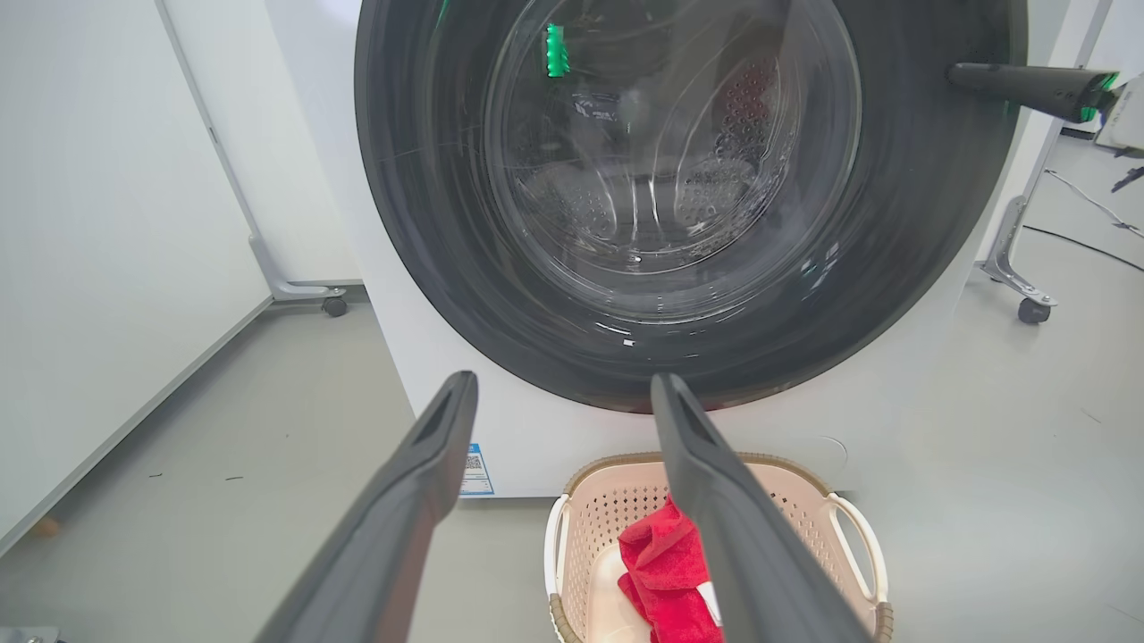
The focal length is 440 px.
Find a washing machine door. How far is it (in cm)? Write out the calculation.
Position in the image: (430, 179)
Endpoints: (376, 206), (983, 206)
Span in pixels = 983 - 376 = 607 px
Physical span ≈ 45.6 cm
Distance = focal length × physical span / span in pixels = 440 × 45.6 / 607 = 33.1 cm
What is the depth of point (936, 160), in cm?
29.8
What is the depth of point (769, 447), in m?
0.507
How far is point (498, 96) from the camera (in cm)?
34.2
